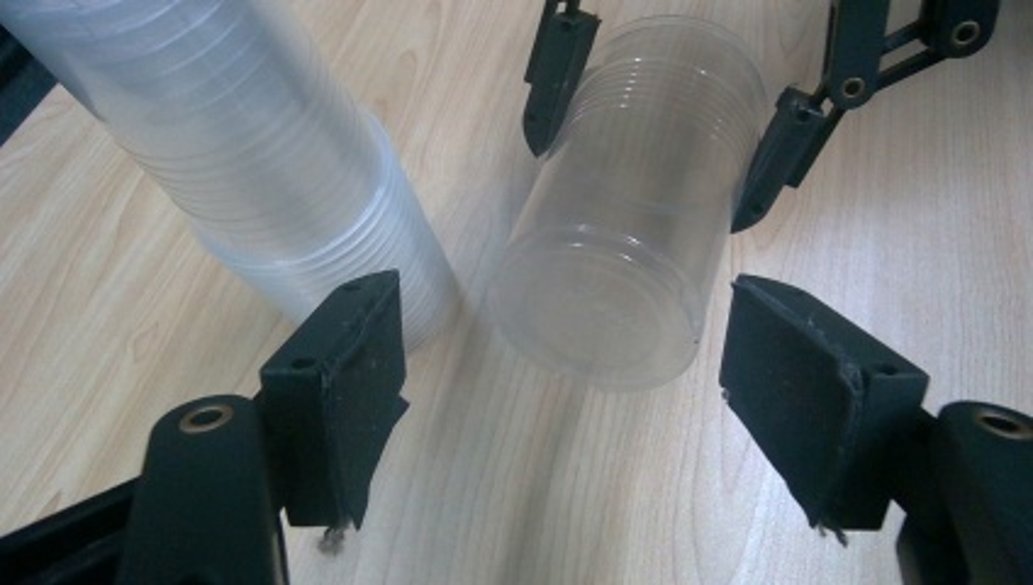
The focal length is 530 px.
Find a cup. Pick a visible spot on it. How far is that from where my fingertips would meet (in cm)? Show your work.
Where the fingertips would meet: at (561, 328), depth: about 11.4 cm
Cup: at (607, 266), depth: about 11.1 cm
Ahead = object depth - fingertip depth = 11.1 - 11.4 = -0.3 cm
Right of the fingertips: about 0.9 cm
Down from the fingertips: about -1.3 cm
Distance = sqrt(ahead^2 + right^2 + down^2) = sqrt((-0.3)^2 + 0.9^2 + (-1.3)^2) = 1.6 cm
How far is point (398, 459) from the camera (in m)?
0.223
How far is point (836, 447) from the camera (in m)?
0.072
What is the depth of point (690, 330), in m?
0.113
